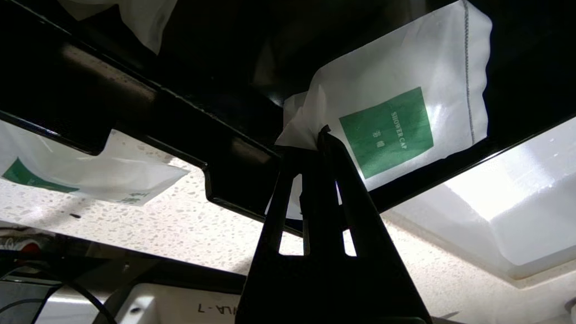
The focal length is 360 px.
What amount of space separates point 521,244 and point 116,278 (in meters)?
0.559

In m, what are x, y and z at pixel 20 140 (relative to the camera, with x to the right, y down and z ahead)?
(-0.107, -0.008, 0.143)

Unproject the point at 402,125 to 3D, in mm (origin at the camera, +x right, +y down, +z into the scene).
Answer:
(44, -14, 139)

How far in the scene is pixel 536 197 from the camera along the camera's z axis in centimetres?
54.8

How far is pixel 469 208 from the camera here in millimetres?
554

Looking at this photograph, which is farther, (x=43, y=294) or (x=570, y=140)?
(x=570, y=140)

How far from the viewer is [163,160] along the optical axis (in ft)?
0.566

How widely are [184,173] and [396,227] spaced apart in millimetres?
212

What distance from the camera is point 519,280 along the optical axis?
0.530 meters

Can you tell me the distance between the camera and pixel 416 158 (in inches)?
5.81

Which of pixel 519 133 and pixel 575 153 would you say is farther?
pixel 575 153

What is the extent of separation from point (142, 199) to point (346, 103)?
0.126 meters

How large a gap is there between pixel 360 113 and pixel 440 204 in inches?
14.79

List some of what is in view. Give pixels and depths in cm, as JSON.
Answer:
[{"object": "small squarish packet", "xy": [401, 114], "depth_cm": 13.7}]

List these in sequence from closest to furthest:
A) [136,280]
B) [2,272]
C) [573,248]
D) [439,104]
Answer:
[439,104] < [2,272] < [136,280] < [573,248]

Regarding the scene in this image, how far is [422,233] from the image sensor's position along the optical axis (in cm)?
36.7

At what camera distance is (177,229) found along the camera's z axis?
25.5 cm

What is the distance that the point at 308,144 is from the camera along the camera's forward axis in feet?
0.432
